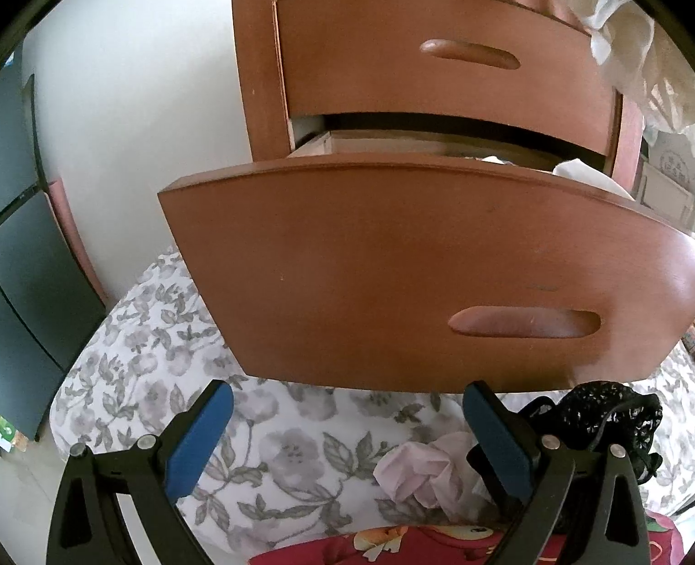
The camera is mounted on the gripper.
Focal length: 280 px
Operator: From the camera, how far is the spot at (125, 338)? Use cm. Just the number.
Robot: 36.3
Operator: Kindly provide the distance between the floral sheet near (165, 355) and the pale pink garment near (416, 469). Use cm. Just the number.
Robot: 35.8
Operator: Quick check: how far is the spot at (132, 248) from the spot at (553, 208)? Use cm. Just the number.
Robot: 132.1
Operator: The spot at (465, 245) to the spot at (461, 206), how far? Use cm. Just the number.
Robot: 1.5
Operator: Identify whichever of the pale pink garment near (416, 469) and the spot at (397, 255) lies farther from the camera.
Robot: pale pink garment near (416, 469)
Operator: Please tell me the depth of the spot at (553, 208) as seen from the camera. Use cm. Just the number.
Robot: 7.1
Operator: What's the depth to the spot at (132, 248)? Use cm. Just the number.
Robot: 93.7
